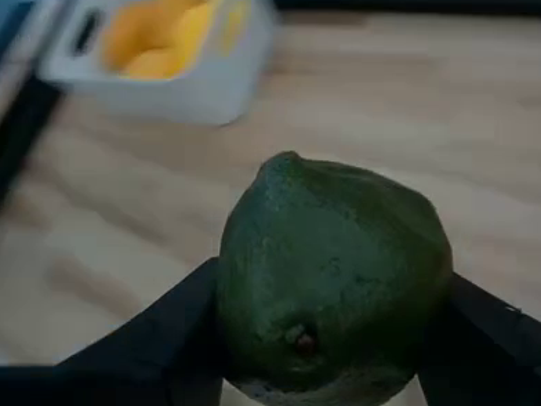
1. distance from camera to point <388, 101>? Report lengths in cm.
~33.7cm.
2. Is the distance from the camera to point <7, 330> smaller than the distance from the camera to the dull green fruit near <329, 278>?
No.
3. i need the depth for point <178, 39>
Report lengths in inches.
~14.3in.
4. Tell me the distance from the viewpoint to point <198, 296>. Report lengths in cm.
~8.2cm.
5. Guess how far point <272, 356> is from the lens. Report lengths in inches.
~2.9in.
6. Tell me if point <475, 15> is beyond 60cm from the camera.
No.
